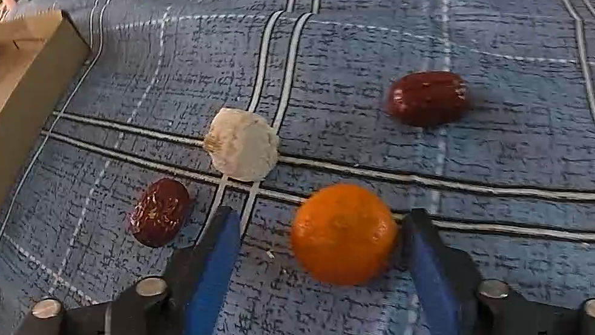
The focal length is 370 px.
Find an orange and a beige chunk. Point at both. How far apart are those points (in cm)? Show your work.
Orange: pixel (342, 231), depth ≈ 10.6 cm
Beige chunk: pixel (241, 141), depth ≈ 13.1 cm
Difference across the image ≈ 4.3 cm
Depth difference = 13.1 - 10.6 = 2.5 cm
Straight-line distance = sqrt(difference across the image^2 + depth difference^2) = sqrt(4.3^2 + 2.5^2) = 5.0 cm
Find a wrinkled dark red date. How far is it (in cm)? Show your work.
Location: (423, 97)
Opposite edges: (427, 71), (427, 127)
Apparent size = 127 - 71 = 56 px
Actual size ≈ 2.2 cm
Distance from the camera = focal length * actual size / apparent size = 370 * 2.2 / 56 = 14.5 cm
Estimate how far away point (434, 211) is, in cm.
12.5
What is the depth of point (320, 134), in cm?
15.3
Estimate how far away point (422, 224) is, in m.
0.105
